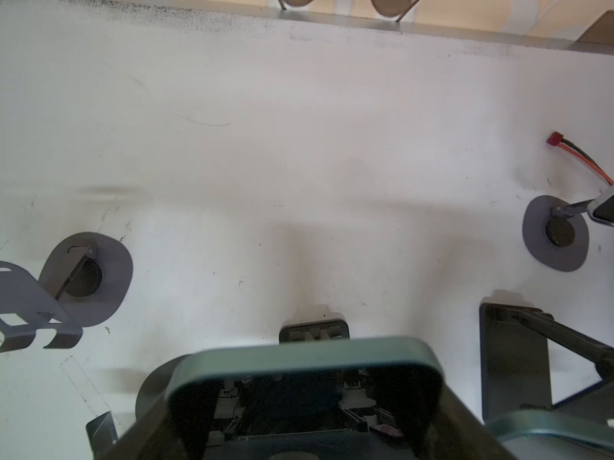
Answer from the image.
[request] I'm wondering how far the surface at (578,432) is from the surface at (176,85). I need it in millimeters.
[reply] 405
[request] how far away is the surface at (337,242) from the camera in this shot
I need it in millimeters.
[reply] 281
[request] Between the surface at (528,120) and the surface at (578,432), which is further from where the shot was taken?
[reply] surface at (528,120)
